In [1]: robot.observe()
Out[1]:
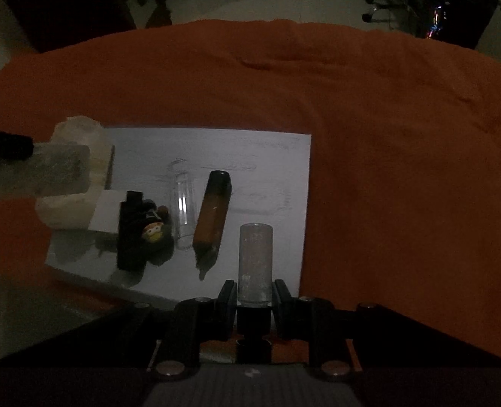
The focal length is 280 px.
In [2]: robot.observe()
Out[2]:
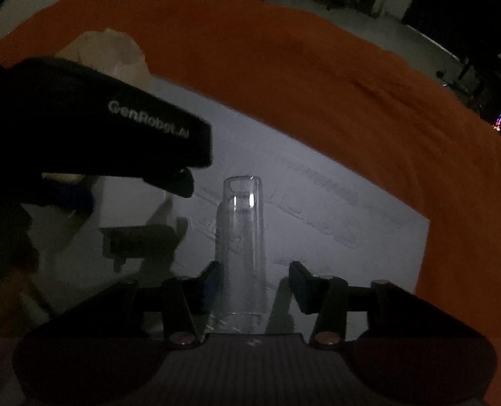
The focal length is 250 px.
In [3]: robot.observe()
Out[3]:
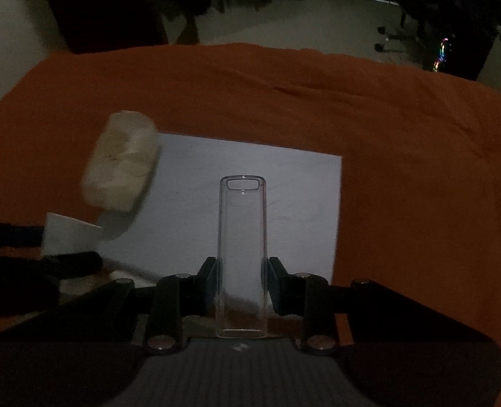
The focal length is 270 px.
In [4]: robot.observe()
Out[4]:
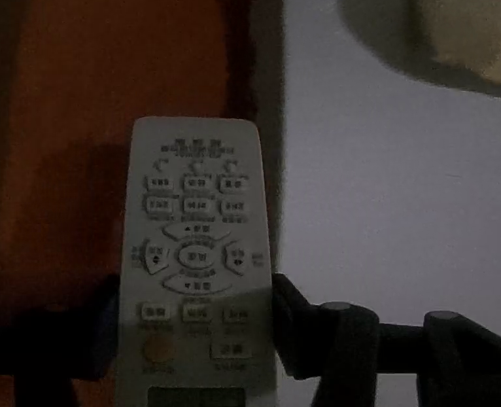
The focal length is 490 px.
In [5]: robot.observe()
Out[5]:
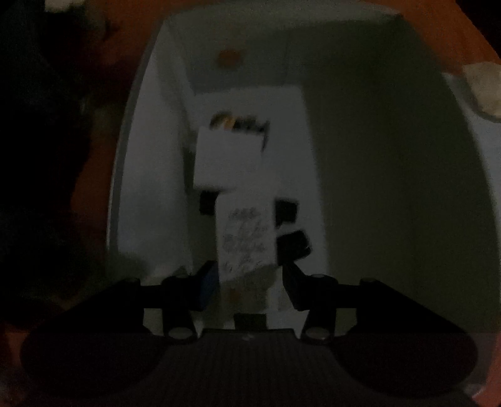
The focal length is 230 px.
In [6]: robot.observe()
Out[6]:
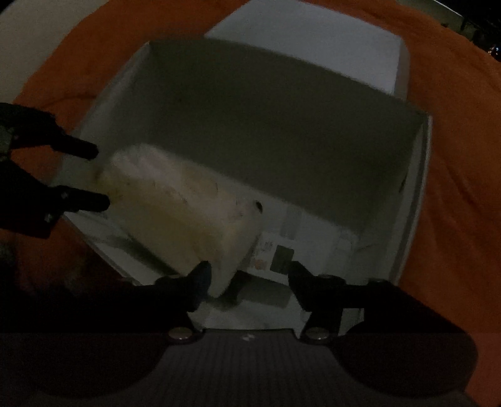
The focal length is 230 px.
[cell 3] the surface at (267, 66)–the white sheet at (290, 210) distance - 43.2 cm
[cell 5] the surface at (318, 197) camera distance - 24.0 cm
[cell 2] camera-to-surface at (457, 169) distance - 28.7 cm
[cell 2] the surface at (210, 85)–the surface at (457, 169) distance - 40.8 cm
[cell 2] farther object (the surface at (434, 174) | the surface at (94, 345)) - the surface at (434, 174)
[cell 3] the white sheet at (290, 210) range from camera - 41.6 cm
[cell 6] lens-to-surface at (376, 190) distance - 27.9 cm
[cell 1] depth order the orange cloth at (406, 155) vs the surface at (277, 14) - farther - the surface at (277, 14)
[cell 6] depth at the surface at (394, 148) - 23.6 cm
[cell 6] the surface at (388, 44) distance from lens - 34.2 cm
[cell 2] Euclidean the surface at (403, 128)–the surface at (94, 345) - 41.2 cm
